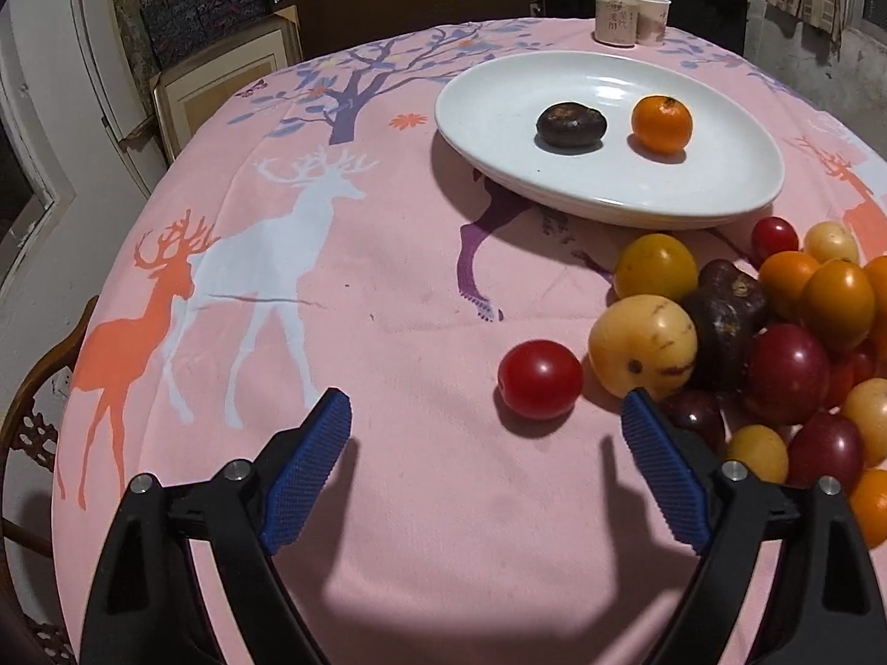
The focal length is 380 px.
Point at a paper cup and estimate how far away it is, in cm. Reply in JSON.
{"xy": [652, 9], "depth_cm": 41.8}
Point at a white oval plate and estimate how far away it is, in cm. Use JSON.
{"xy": [727, 175], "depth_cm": 21.8}
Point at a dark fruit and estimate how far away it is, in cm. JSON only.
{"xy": [567, 125], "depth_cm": 22.6}
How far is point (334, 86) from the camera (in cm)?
39.1
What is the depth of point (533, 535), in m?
0.108
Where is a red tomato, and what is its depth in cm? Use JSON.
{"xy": [540, 377], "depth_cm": 12.3}
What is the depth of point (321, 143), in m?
0.291
